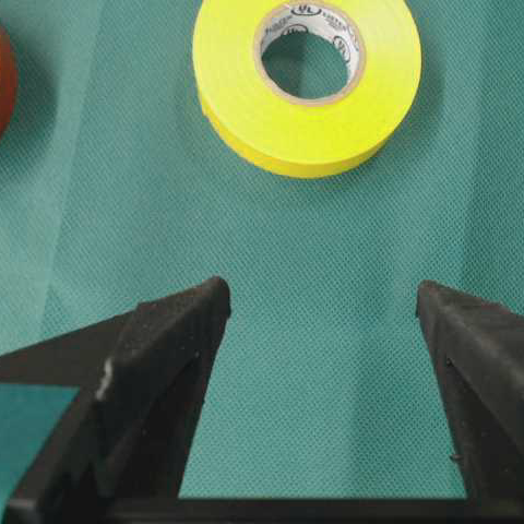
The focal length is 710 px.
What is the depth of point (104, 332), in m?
0.111
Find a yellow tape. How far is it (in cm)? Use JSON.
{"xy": [310, 121], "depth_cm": 22.0}
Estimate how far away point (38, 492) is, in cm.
7.7
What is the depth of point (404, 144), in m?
0.248
